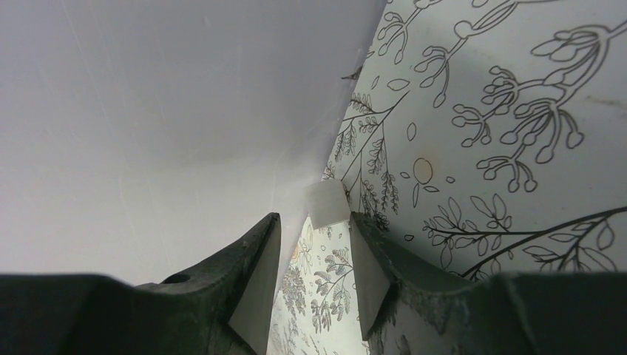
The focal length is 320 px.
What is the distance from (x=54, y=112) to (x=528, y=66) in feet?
0.418

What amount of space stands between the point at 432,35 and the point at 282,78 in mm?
53

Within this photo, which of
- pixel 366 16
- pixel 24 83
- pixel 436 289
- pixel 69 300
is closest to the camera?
pixel 69 300

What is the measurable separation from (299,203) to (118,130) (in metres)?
0.113

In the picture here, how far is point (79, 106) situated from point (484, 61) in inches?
4.53

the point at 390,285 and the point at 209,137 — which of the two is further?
the point at 209,137

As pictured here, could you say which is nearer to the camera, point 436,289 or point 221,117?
point 436,289

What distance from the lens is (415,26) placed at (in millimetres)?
98

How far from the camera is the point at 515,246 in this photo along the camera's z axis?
0.265ft

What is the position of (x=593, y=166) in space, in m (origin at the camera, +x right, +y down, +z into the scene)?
(0.055, -0.003, 0.063)

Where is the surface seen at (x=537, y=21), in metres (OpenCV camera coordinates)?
(0.047, -0.034, 0.067)

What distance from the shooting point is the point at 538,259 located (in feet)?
0.249

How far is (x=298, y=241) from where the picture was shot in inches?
9.43

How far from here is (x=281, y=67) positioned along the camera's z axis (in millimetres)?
115

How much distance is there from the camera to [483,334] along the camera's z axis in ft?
0.119

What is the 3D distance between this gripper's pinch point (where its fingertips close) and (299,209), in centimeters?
5.8

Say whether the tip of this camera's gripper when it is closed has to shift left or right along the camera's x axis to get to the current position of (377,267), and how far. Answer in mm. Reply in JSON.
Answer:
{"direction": "right", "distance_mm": 17}

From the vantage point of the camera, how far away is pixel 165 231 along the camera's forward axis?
164 millimetres

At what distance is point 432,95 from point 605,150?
0.152 ft

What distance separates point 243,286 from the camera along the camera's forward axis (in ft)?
0.250

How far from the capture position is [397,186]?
121 millimetres

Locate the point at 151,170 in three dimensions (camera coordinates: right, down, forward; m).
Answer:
(-0.066, -0.004, 0.128)

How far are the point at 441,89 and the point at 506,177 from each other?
3.1 cm

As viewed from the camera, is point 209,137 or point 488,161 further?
point 209,137

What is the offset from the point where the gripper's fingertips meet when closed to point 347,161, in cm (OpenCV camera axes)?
(1.5, -2.8, 0.3)

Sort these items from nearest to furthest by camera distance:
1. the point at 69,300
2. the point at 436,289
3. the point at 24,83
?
the point at 69,300
the point at 436,289
the point at 24,83

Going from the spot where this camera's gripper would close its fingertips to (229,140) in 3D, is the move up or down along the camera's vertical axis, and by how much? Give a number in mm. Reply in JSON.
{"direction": "up", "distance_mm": 35}
